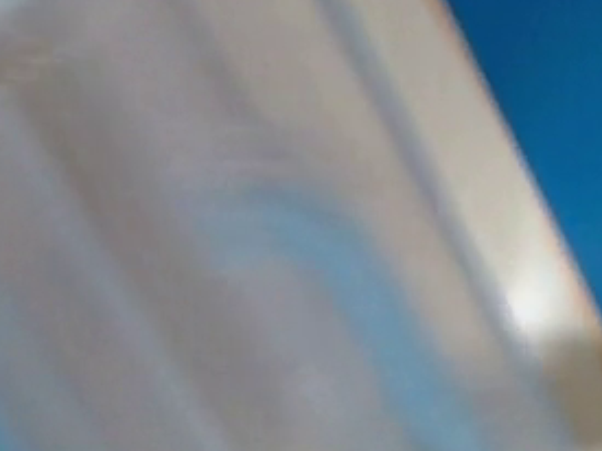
further back: pixel x=441, y=18 or pixel x=522, y=395 - Pixel x=522, y=395
pixel x=478, y=314–pixel x=136, y=318 distance - 11.5 inches
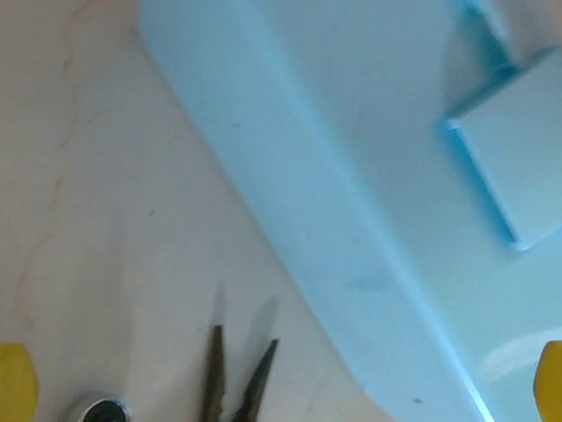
further back: pixel x=396, y=339 or pixel x=213, y=417 - Pixel x=213, y=417
pixel x=417, y=369–pixel x=396, y=339 distance - 0.5 inches
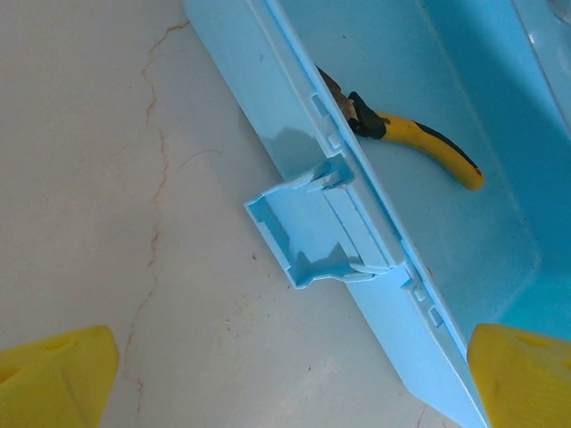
further back: pixel x=477, y=399 or pixel x=151, y=127 - Pixel x=151, y=127
pixel x=430, y=353–pixel x=492, y=367 distance - 2.1 inches
